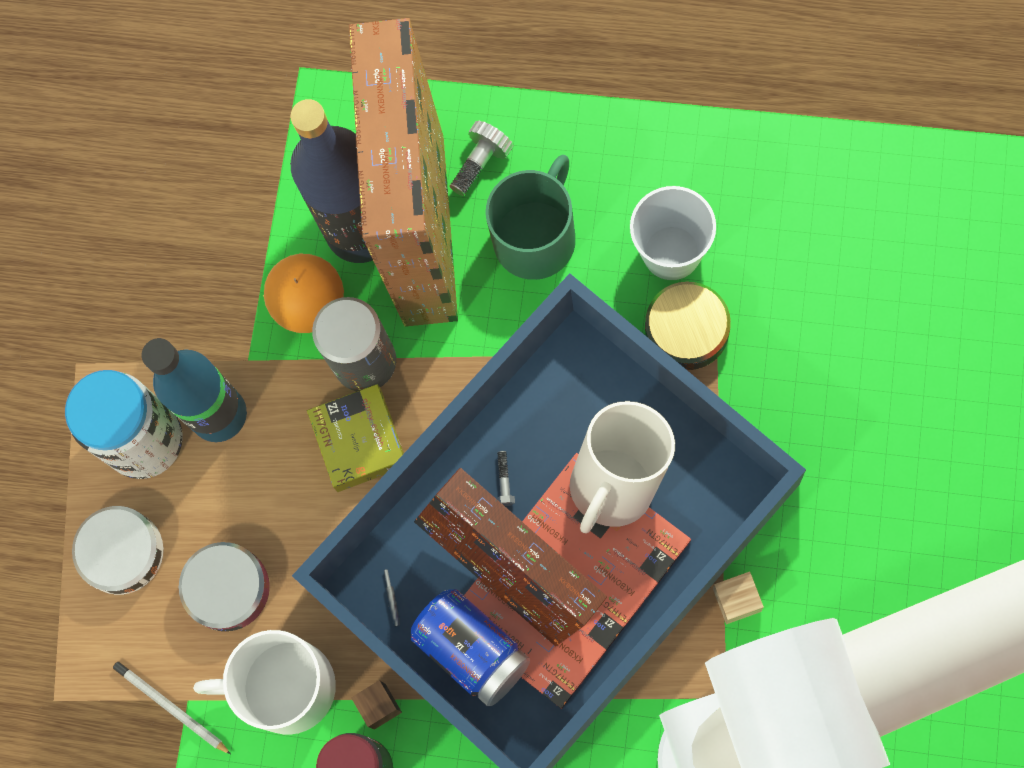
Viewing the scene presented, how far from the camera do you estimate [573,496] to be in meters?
1.731

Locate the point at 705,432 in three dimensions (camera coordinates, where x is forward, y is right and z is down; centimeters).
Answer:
(177.2, 19.3, 4.8)

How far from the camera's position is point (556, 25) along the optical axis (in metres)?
2.834

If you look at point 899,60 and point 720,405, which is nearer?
point 720,405

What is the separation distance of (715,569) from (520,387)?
0.282 metres

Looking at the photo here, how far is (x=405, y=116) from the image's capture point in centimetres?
158.0

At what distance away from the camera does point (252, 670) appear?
1745mm

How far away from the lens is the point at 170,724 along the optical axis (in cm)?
260.2

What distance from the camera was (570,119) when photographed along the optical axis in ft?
6.132

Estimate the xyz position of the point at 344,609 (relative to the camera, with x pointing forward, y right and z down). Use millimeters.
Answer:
(1681, -159, 214)

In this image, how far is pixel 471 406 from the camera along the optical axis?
174.9 cm

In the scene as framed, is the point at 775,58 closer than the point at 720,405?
No

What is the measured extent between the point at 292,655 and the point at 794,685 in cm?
73.3

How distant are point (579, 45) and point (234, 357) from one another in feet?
2.415

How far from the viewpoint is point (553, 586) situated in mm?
1633

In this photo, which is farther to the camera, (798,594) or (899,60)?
(899,60)

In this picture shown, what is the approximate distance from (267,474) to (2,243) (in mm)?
1200
